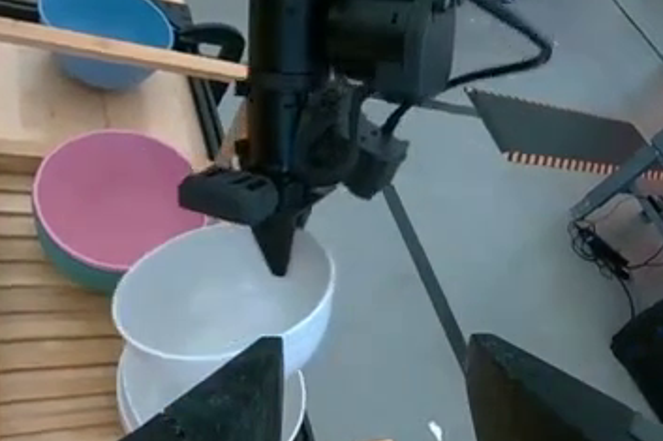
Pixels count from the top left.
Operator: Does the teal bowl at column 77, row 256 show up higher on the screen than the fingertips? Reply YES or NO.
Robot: YES
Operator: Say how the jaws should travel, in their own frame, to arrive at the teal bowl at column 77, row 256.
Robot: left 203 mm, then down 116 mm, then forward 362 mm
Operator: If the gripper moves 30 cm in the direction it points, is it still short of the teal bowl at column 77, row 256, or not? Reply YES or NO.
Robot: YES
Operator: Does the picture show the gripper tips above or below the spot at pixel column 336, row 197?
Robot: below
